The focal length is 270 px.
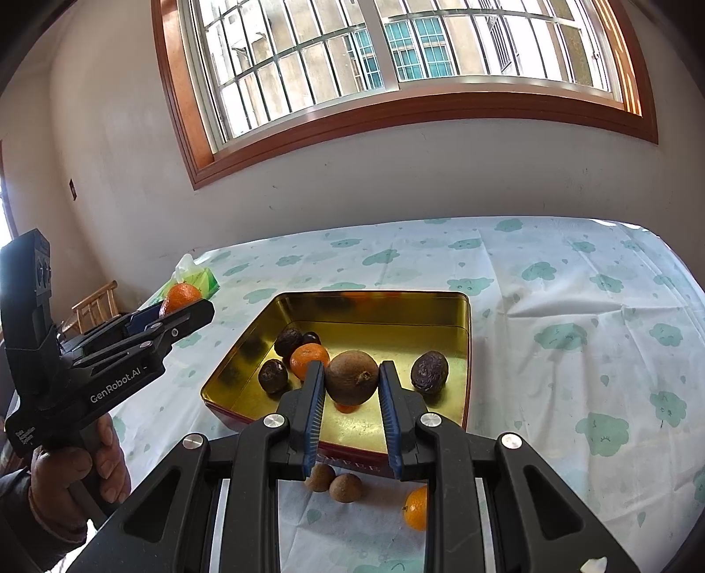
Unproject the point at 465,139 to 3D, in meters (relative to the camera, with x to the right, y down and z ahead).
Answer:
(0.269, -0.376, 0.513)

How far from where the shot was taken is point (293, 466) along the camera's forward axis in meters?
0.062

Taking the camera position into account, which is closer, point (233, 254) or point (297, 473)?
point (297, 473)

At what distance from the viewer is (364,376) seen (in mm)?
107

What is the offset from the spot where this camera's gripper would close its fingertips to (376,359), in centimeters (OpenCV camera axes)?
(2.5, 2.7, 15.3)

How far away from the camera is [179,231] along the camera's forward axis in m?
1.020

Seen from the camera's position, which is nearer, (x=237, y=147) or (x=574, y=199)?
(x=574, y=199)

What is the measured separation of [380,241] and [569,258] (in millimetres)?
358

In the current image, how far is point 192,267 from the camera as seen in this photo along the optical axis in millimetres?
478

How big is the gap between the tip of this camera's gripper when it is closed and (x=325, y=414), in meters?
0.134

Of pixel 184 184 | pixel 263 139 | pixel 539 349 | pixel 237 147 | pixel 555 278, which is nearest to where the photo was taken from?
pixel 539 349

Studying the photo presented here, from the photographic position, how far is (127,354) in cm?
10.2

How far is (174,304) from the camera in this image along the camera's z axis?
0.540ft

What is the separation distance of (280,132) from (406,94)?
1.194 feet

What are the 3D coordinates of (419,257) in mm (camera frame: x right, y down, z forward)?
(115, -71, 442)

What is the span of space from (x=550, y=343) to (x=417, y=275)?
21.9cm

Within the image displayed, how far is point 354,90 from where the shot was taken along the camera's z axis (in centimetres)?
69.3

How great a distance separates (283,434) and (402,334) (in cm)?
24.3

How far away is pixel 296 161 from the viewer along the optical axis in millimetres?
690

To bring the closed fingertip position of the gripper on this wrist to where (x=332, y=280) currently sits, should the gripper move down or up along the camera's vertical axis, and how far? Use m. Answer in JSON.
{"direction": "up", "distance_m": 0.070}

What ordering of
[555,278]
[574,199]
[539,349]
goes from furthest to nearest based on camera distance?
[574,199], [555,278], [539,349]

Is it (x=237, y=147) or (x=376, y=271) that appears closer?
(x=376, y=271)

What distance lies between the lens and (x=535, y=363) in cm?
21.7

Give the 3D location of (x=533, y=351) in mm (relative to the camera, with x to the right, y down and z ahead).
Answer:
(187, 53, 228)

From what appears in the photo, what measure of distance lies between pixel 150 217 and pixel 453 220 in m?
1.345

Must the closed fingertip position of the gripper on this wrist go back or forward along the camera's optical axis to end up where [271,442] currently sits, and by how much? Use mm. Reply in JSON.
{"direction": "back", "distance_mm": 61}

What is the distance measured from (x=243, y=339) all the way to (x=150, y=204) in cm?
121.1
